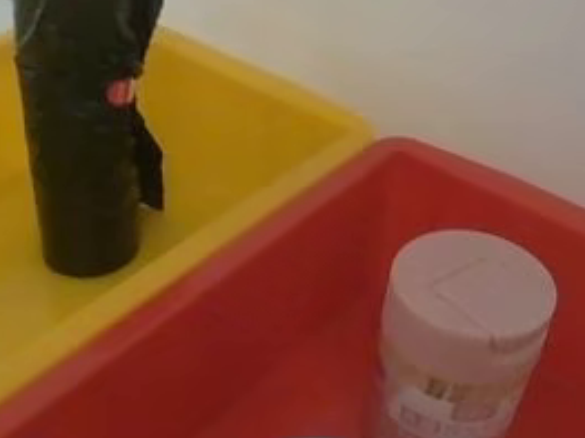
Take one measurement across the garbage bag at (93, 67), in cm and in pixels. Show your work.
Actual span ≈ 4.5 cm
Opposite edges: (17, 71), (143, 65)
Span in the image = √((143 - 17)² + (71 - 65)²) = 126 px
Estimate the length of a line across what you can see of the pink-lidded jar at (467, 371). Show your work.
Actual span ≈ 4.4 cm
Opposite edges: (382, 345), (524, 390)
Span in the image = √((524 - 382)² + (390 - 345)²) = 149 px
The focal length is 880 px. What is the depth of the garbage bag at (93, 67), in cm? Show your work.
Depth = focal length × actual span / span in the image = 880 × 4.5 / 126 = 31.4 cm
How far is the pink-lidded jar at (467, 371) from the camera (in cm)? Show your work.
Depth = focal length × actual span / span in the image = 880 × 4.4 / 149 = 26.0 cm
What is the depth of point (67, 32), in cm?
29.3
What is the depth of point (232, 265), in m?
0.28
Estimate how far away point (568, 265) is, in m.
0.31
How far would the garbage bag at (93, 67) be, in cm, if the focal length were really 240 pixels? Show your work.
Depth = focal length × actual span / span in the image = 240 × 4.5 / 126 = 8.6 cm
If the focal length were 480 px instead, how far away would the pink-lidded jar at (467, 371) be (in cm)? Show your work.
Depth = focal length × actual span / span in the image = 480 × 4.4 / 149 = 14.2 cm
